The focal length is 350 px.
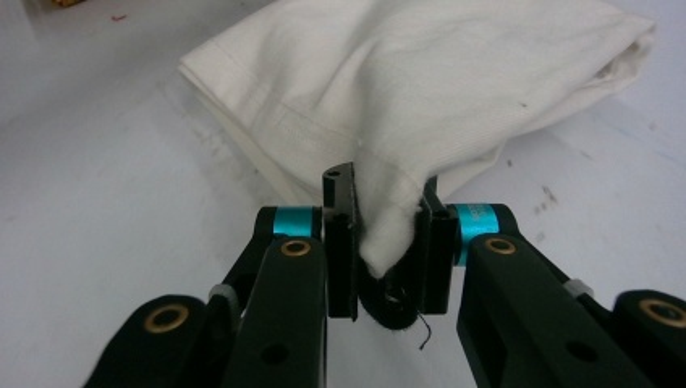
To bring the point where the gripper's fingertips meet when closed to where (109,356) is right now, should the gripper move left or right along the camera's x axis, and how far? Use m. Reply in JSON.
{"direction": "left", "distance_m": 0.043}

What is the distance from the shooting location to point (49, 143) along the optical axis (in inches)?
7.78

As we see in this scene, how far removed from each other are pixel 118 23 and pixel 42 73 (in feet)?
0.204

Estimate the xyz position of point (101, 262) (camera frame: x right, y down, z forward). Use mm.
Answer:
(-108, 30, 156)

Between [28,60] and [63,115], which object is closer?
[63,115]

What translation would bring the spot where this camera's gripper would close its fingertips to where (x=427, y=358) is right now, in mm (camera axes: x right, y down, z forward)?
(22, 51, 14)

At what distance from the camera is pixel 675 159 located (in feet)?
0.523

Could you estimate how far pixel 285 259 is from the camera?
0.071 metres

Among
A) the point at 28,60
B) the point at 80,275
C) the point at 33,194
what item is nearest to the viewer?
the point at 80,275

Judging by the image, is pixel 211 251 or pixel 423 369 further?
pixel 211 251

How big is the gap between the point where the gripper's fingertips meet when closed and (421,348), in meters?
0.055

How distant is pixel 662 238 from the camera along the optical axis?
0.141m

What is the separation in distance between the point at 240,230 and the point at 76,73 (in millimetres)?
174

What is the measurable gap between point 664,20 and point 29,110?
1.264ft

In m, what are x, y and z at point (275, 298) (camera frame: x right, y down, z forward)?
(-0.011, 0.018, 0.061)

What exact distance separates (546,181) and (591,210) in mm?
21

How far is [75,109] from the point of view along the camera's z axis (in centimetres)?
21.1

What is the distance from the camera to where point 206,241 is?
0.157m

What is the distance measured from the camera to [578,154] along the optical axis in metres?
0.165

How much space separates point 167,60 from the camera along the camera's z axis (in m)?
0.228

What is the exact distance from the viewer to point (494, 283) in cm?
6.5

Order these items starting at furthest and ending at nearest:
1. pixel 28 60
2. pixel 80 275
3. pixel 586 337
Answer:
pixel 28 60 → pixel 80 275 → pixel 586 337

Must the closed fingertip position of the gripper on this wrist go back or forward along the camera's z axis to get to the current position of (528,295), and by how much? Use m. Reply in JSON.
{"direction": "back", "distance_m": 0.051}

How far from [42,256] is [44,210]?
26 millimetres

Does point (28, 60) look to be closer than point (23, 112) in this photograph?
No

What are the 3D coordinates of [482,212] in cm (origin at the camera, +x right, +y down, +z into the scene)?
(3.6, 0.5, 8.9)

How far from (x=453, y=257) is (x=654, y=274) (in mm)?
105
